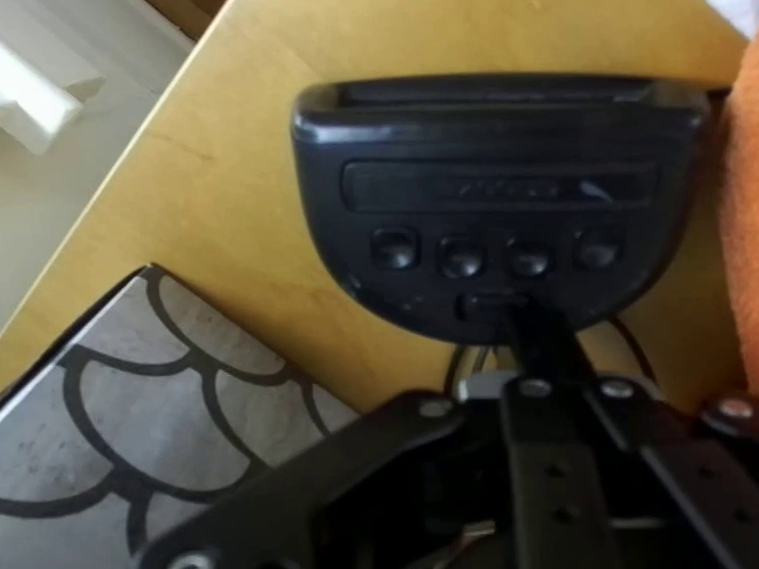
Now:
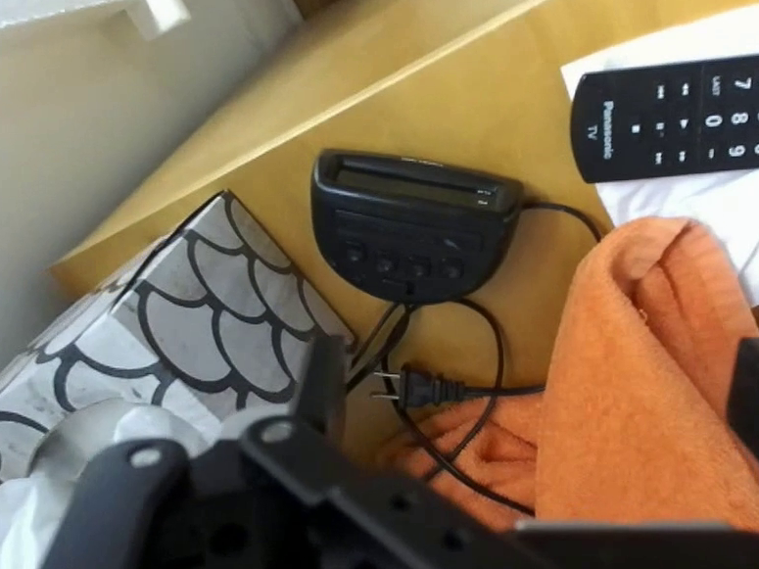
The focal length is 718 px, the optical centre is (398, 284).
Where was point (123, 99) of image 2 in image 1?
[31, 231]
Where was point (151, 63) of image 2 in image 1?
[65, 183]
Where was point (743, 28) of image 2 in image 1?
out of view
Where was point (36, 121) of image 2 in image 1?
out of view
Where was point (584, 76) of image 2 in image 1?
out of view
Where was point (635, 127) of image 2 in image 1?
out of view
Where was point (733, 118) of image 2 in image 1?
out of view
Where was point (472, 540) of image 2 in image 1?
on the gripper
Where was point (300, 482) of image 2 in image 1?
on the gripper
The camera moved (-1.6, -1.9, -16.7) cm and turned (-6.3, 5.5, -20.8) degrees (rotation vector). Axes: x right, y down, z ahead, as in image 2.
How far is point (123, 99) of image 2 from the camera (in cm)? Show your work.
Same point in image 1: (31, 231)
Lens distortion: small
Without the rotation = (31, 231) rotated by (6.3, -5.5, 20.8) degrees = (-8, -4)
Shift in x = -8 - 123 = -131 px
Pixels from centre = -8 - 398 = -406 px
Depth = (focal length * move right - pixels from centre * move ahead) / shift = (718 * (-1.6) - (-406) * (-16.7)) / (-131) = (-1148.8 - 6780.2) / (-131) = -7929 / (-131) = 60.5 cm
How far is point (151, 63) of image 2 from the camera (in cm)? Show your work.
Same point in image 1: (65, 183)
Lens distortion: small
Without the rotation = (65, 183) rotated by (6.3, -5.5, 20.8) degrees = (45, -40)
Shift in x = 45 - 151 = -106 px
Pixels from centre = 45 - 398 = -353 px
Depth = (focal length * move right - pixels from centre * move ahead) / shift = (718 * (-1.6) - (-353) * (-16.7)) / (-106) = (-1148.8 - 5895.1) / (-106) = -7043.9 / (-106) = 66.5 cm
